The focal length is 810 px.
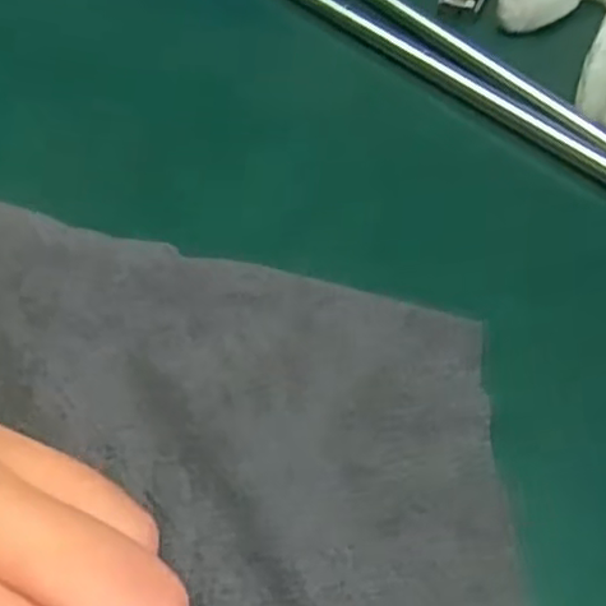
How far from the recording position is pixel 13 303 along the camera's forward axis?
19.6 cm

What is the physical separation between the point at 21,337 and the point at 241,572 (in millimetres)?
75

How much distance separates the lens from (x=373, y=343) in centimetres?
20.7

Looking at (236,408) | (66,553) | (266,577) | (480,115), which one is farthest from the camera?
(480,115)

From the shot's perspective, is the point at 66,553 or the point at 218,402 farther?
the point at 218,402

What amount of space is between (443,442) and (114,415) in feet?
0.25

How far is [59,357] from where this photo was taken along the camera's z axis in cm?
19.0

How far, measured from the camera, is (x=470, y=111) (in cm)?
28.1

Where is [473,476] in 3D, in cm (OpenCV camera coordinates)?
(3.8, 3.9, 18.6)

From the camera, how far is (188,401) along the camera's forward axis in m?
0.19

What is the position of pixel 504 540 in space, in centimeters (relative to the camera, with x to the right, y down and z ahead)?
(4.3, 5.0, 17.7)

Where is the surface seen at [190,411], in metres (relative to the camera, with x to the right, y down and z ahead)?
(-0.026, 0.025, 0.187)

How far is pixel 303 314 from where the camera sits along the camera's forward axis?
20.7 centimetres

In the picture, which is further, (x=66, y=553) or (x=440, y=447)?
(x=440, y=447)

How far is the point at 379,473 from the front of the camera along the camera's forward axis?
0.19m

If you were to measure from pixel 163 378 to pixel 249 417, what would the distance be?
2.2 cm

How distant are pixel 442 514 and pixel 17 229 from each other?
0.13m

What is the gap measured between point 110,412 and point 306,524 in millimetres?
51

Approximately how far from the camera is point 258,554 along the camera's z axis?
0.17 meters

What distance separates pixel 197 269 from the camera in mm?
205

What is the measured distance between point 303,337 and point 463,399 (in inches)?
1.65

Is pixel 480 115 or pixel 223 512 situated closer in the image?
pixel 223 512

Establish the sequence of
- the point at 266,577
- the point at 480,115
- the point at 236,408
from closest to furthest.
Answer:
the point at 266,577 < the point at 236,408 < the point at 480,115
